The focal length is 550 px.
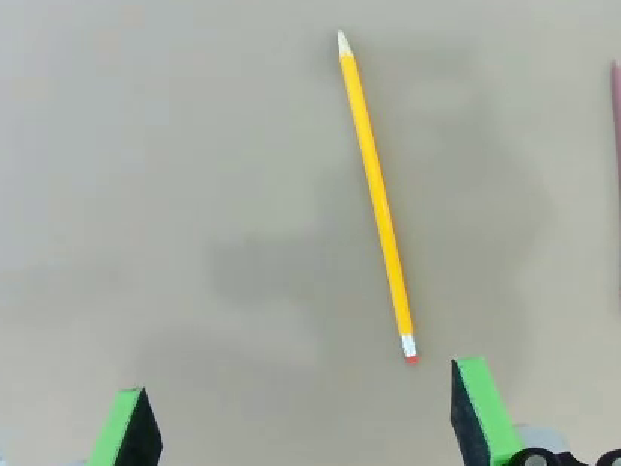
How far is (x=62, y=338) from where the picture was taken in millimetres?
339

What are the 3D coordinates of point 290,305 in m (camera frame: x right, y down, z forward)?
(-0.011, 0.041, 0.309)

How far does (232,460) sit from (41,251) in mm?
186

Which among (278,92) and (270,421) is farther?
(270,421)

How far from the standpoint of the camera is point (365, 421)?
31.4cm

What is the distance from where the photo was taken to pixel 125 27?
296 millimetres

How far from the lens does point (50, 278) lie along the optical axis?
33.2cm

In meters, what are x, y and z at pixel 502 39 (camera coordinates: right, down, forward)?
(0.102, -0.101, 0.265)

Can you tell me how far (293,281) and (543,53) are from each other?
7.33 inches

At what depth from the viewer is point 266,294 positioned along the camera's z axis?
0.310 metres

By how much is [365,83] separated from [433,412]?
191 millimetres

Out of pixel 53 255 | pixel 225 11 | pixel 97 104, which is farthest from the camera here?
pixel 53 255

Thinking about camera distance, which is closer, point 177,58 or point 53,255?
point 177,58

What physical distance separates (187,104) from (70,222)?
4.27 inches

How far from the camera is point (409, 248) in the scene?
11.52 inches

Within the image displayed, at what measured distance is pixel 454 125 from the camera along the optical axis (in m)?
0.278

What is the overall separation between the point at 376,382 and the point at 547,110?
0.179m

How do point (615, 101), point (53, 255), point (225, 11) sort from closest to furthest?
1. point (615, 101)
2. point (225, 11)
3. point (53, 255)

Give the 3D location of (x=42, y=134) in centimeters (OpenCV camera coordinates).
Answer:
(-17.0, -6.3, 31.6)

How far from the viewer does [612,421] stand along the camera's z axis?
0.949 ft

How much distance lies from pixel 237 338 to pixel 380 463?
0.118 meters

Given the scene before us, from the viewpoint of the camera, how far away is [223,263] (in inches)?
12.23
